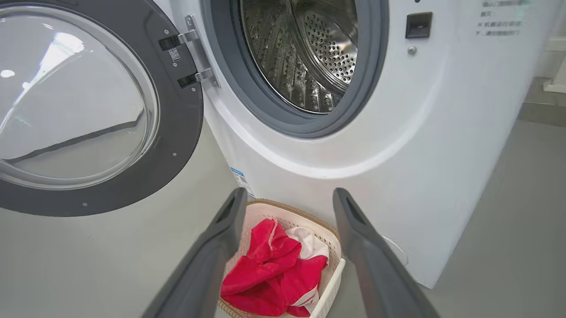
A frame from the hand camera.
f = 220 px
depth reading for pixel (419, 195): 30 cm
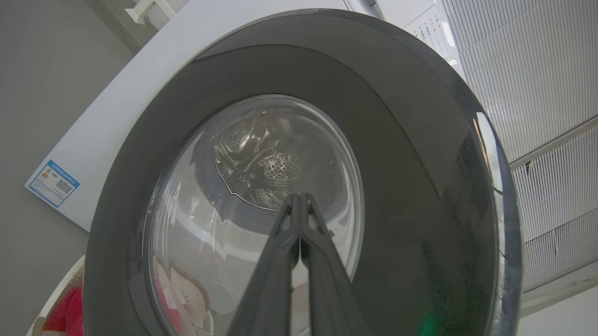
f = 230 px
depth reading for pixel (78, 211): 46 cm
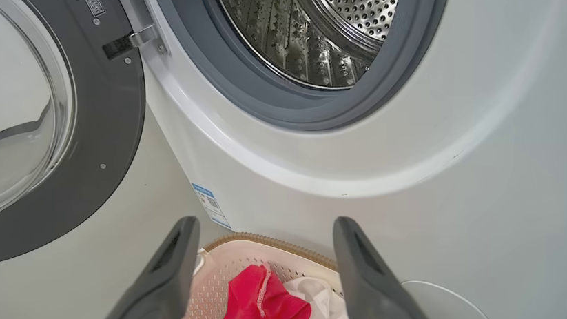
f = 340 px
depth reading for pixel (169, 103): 53 cm
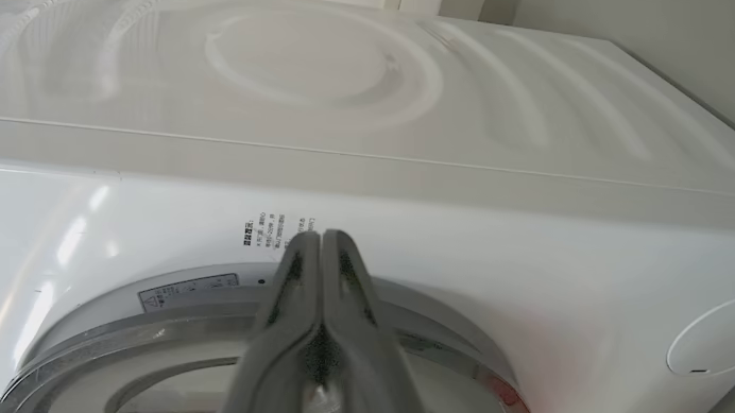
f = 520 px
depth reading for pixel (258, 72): 43 cm
